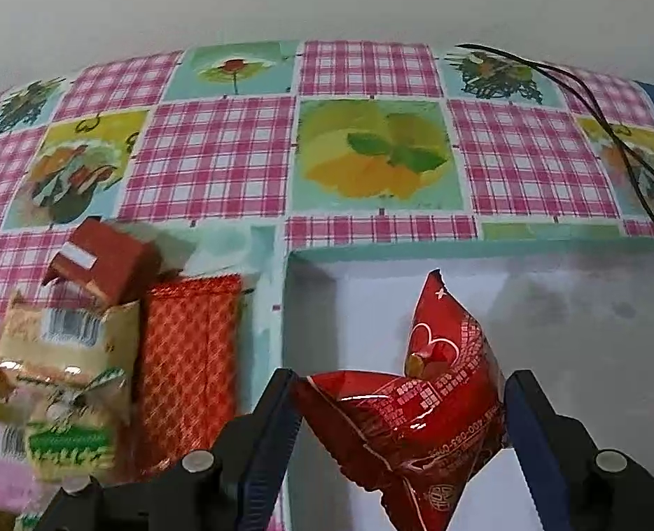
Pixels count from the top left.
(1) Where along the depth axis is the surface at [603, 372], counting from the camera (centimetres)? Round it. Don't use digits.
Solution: twenty-one centimetres
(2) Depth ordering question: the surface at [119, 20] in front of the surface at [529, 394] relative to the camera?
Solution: no
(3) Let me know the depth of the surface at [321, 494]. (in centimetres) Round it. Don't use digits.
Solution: nineteen centimetres
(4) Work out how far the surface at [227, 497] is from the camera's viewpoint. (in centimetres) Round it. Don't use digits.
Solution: seven centimetres
